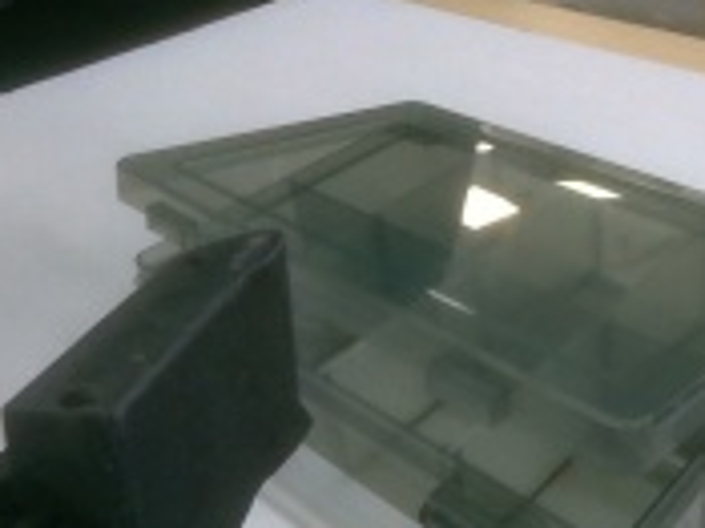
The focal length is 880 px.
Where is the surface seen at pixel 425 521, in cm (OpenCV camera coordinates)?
(1.8, 6.2, 21.5)

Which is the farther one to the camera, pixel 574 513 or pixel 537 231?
pixel 537 231

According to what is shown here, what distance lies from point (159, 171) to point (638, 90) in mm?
276

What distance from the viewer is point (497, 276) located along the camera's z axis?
0.902 ft

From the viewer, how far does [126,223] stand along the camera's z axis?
1.355 ft

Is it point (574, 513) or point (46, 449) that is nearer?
point (46, 449)

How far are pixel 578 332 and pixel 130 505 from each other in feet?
0.608

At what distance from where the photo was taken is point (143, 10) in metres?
1.004

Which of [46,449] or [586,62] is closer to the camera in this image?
[46,449]

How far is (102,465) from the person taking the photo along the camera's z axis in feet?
0.229

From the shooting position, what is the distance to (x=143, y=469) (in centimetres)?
7.3

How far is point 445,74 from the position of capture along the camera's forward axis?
0.507 m

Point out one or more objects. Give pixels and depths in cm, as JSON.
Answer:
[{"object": "box", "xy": [501, 259], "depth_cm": 28.2}]

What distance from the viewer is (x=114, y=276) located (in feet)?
1.244

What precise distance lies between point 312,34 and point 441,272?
34.2 cm

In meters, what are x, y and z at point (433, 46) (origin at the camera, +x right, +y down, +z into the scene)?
(0.051, -0.136, 0.545)

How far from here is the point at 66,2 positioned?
3.062 ft

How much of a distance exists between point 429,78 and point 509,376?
1.151 feet
